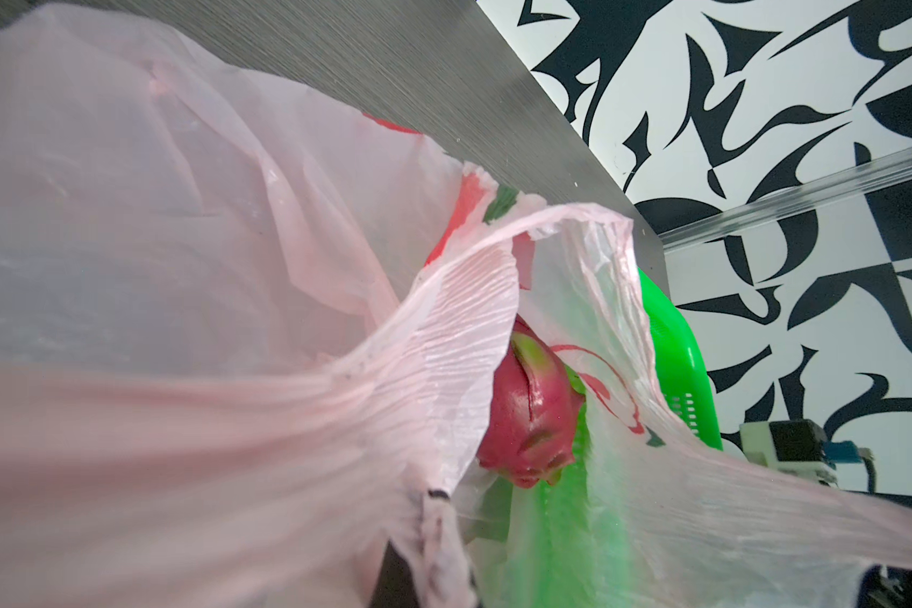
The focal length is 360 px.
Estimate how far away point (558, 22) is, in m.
0.484
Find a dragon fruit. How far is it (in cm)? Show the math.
Position in the image: (534, 407)
Edges: (519, 486), (549, 348)
Span in the image = sqrt((549 - 519)**2 + (486 - 348)**2) = 141 px
Actual span ~ 7.7 cm
Distance from the camera = focal length * actual span / span in the image = 360 * 7.7 / 141 = 19.7 cm
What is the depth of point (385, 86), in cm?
29.7
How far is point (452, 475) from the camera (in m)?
0.128
